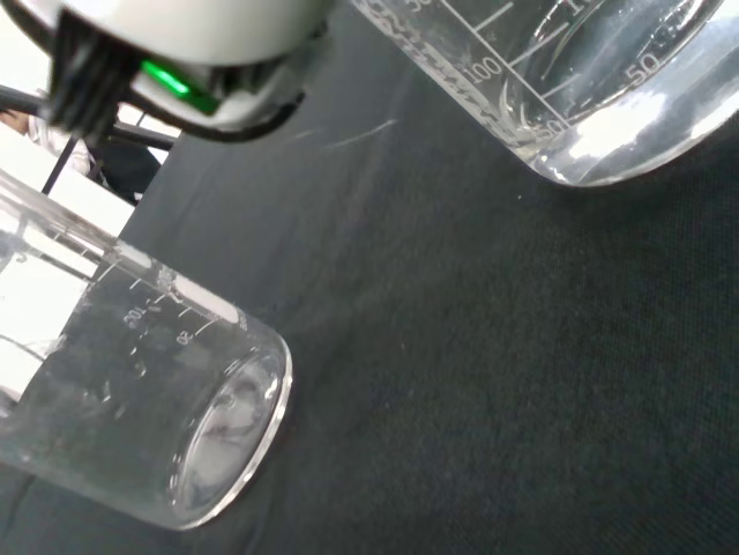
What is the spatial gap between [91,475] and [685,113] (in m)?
0.155

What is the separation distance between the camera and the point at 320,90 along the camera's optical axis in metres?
0.378

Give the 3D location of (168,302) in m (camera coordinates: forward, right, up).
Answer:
(0.187, -0.054, -0.006)

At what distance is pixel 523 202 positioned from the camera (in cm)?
16.6

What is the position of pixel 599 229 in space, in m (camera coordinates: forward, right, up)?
(0.140, 0.045, 0.010)

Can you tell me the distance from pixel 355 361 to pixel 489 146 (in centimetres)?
6.9

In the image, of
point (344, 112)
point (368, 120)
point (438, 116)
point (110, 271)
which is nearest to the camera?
point (110, 271)

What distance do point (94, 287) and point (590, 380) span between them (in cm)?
12.0

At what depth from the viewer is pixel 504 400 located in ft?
0.437

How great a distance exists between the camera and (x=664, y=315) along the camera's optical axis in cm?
11.6

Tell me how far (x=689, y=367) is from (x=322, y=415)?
9.9cm

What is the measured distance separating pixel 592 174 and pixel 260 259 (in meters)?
0.181

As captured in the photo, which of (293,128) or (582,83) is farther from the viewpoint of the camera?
(293,128)

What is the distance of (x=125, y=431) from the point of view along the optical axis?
17.7 centimetres

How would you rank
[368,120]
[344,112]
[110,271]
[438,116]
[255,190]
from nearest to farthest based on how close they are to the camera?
1. [110,271]
2. [438,116]
3. [368,120]
4. [344,112]
5. [255,190]

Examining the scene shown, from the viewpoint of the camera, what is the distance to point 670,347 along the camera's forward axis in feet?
0.365

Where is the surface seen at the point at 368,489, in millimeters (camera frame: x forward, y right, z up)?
(150, -1, -45)

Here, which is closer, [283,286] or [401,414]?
[401,414]

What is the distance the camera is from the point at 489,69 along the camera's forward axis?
129 mm

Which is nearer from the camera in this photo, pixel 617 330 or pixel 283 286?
pixel 617 330

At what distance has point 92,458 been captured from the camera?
0.570 feet

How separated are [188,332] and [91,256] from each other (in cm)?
3.2

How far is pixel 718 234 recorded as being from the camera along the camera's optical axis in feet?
0.382
